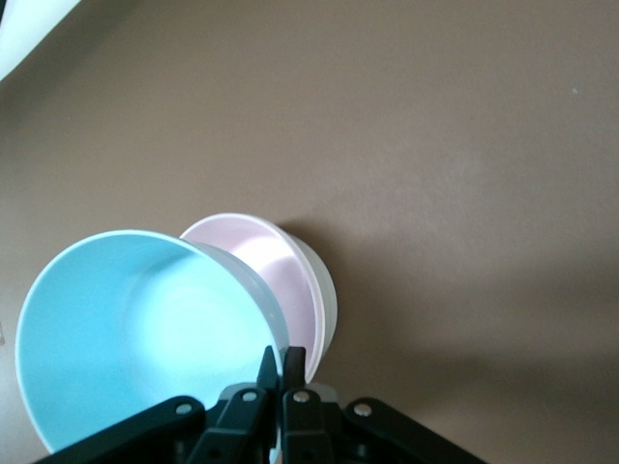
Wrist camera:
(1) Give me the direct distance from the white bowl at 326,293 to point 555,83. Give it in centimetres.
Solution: 16.7 centimetres.
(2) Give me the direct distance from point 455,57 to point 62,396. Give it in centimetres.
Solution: 26.7 centimetres.
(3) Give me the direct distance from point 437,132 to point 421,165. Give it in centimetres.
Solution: 2.1 centimetres.
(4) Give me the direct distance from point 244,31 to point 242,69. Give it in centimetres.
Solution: 2.9 centimetres.
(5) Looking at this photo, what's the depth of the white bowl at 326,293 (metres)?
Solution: 0.224 metres.
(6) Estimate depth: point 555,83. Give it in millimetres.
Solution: 192 millimetres.
